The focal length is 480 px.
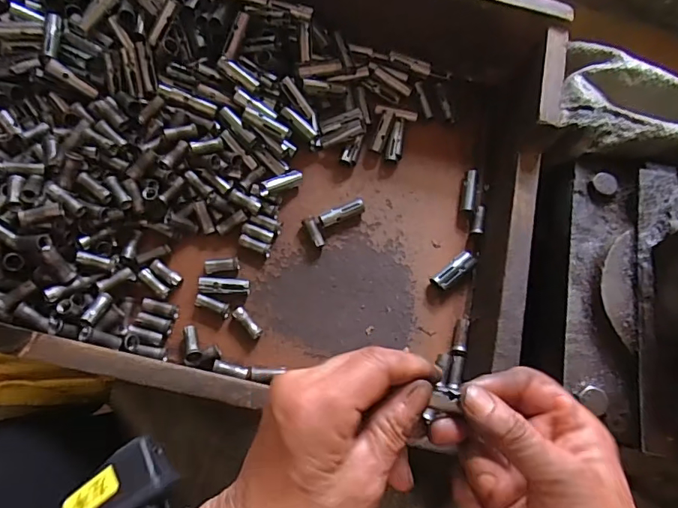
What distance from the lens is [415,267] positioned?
0.381 m

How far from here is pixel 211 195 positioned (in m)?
0.361

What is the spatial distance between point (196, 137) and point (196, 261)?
0.095 m

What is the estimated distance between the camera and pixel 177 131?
0.355 m

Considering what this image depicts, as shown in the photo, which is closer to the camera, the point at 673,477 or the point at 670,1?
the point at 673,477

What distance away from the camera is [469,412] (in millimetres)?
241

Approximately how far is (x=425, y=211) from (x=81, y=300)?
26.7 centimetres

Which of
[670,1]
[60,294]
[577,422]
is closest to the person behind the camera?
[577,422]

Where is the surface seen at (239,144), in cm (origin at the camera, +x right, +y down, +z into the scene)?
(-7.9, -8.6, 37.6)

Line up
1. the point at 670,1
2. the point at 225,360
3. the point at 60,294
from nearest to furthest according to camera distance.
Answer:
1. the point at 60,294
2. the point at 225,360
3. the point at 670,1

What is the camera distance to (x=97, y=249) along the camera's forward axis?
0.339m

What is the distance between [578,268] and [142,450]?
31.5 cm

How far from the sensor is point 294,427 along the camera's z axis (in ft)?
0.663

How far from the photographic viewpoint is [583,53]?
0.419m

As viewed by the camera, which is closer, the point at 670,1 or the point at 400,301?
the point at 400,301

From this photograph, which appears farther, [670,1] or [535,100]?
[670,1]

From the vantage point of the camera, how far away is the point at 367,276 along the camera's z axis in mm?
376

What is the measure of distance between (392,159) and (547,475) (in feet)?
0.849

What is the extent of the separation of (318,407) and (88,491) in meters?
0.115

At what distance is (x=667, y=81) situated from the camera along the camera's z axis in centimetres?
38.7

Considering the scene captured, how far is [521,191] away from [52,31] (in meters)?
0.369

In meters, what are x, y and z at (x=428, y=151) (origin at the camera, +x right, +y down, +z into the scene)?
(0.077, -0.088, 0.411)

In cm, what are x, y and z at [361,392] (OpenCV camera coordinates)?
(1.0, 6.1, 21.1)
